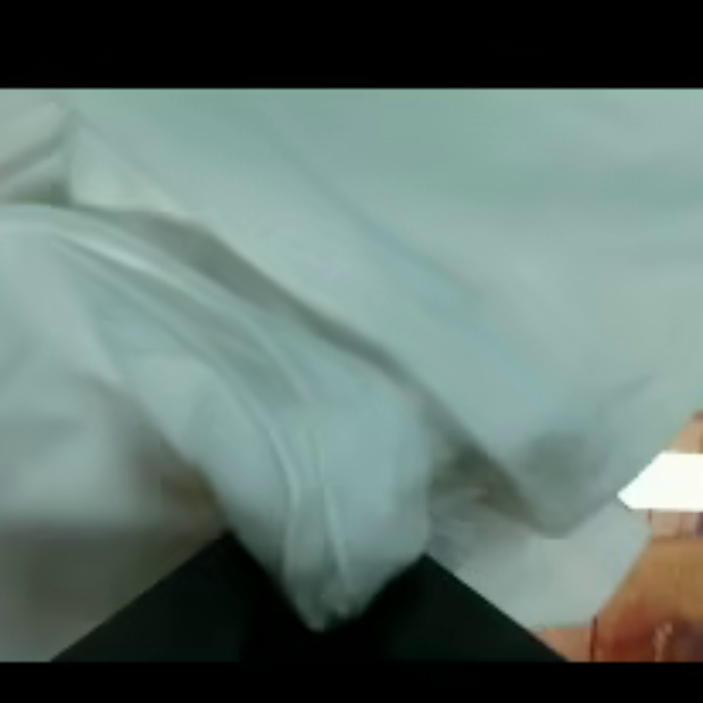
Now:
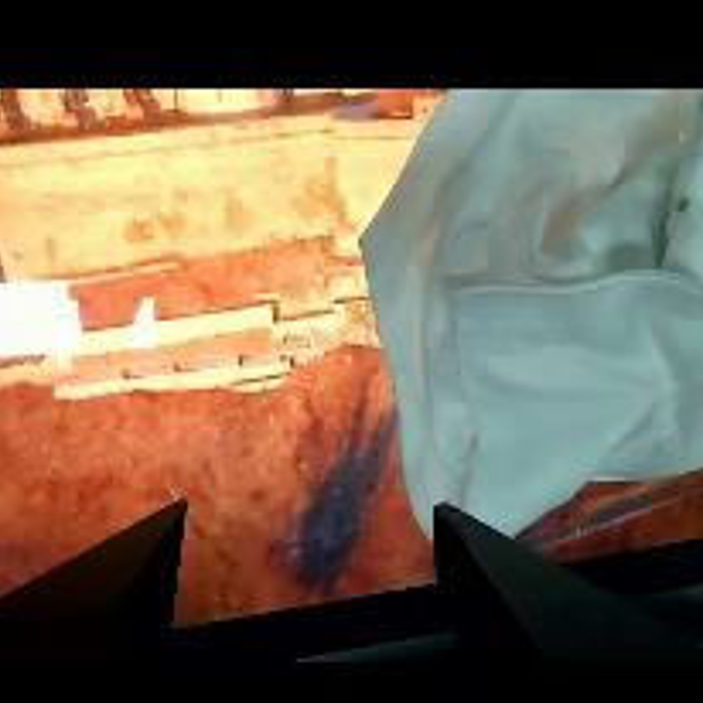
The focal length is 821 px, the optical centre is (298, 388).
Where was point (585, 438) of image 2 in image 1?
out of view
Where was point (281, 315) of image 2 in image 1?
out of view
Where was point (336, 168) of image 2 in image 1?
out of view
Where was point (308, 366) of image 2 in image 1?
out of view
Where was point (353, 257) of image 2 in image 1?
out of view
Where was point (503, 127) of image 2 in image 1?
out of view
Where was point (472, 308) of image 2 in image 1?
out of view
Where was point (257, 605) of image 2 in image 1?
out of view
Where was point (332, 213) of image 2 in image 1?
out of view
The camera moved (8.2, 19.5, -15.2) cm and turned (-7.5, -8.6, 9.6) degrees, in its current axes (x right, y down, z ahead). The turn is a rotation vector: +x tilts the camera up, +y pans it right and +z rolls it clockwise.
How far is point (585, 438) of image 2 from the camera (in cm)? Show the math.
Match in image 1: out of view, so can't triangulate
Estimated depth ≈ 41.6 cm
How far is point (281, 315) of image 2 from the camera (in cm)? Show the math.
Match in image 1: out of view, so can't triangulate
Estimated depth ≈ 42.4 cm
